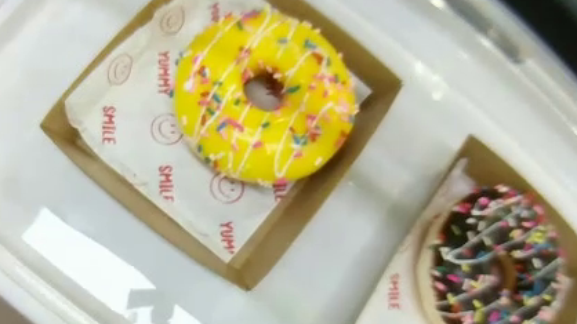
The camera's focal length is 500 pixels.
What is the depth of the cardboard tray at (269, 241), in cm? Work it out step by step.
True size ≈ 14.8 cm
Edge pixels: (138, 217), (309, 4)
Size in the image = √((309 - 138)² + (217 - 4)²) = 273 px
Distance from the camera = focal length × true size / size in the image = 500 × 14.8 / 273 = 27.1 cm
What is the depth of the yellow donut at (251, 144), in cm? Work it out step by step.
True size ≈ 9.1 cm
Edge pixels: (203, 32), (323, 165)
Size in the image = √((323 - 203)² + (165 - 32)²) = 179 px
Distance from the camera = focal length × true size / size in the image = 500 × 9.1 / 179 = 25.4 cm
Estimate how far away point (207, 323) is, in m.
0.255
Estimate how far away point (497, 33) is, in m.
0.288
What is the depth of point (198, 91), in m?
0.239
